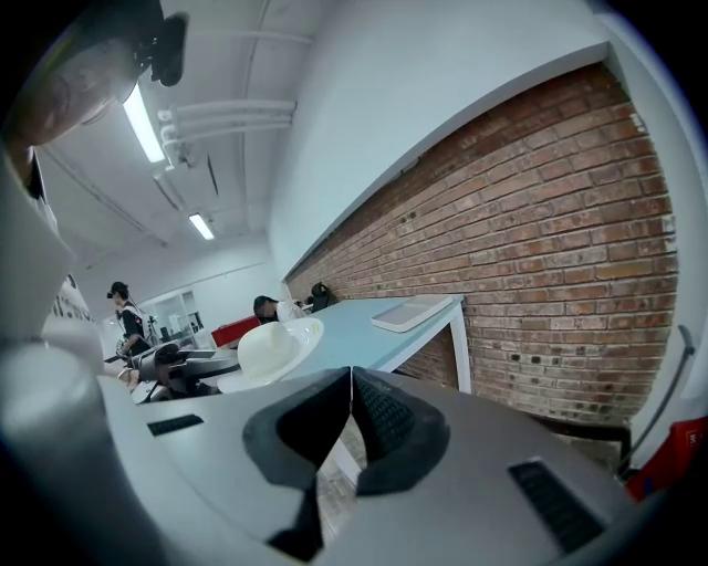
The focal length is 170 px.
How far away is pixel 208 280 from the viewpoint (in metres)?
3.586

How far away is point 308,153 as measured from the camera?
4.165ft

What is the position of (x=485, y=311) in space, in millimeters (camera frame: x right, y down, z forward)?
(611, 120, 648)

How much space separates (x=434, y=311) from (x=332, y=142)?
4.064ft

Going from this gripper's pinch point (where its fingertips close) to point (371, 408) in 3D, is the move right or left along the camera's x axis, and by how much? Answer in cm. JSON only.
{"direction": "right", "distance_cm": 1.8}

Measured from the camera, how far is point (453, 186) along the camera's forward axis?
2.011 ft

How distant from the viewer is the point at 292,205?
194.1 cm

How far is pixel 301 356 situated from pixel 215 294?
4926 mm

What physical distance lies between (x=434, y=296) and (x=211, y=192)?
3.552 meters

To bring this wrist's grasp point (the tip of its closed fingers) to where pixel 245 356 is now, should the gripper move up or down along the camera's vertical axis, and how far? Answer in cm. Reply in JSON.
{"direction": "down", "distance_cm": 3.0}

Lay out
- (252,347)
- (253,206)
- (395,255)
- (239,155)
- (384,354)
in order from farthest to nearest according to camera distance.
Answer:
1. (253,206)
2. (239,155)
3. (395,255)
4. (384,354)
5. (252,347)

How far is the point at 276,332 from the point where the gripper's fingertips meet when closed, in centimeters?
11.9

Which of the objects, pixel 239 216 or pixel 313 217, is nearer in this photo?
pixel 313 217

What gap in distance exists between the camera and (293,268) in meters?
2.959

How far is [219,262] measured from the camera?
3762 millimetres

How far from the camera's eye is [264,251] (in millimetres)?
4332

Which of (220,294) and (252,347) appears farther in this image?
(220,294)

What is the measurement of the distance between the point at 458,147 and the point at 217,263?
202.45 inches

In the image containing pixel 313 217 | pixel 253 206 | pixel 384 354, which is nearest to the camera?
pixel 384 354

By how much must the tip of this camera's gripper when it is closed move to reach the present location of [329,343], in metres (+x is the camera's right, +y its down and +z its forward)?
(-0.092, 0.198, 0.591)

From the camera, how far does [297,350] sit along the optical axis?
19.2 cm

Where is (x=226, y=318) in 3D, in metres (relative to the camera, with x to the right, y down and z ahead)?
(-3.280, 0.882, 3.733)

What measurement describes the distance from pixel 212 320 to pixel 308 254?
352.8 cm

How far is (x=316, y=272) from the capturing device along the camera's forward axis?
2301 mm

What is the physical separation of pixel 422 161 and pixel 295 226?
1.730 m

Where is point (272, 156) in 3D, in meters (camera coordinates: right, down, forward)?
(-1.237, -2.012, 2.092)
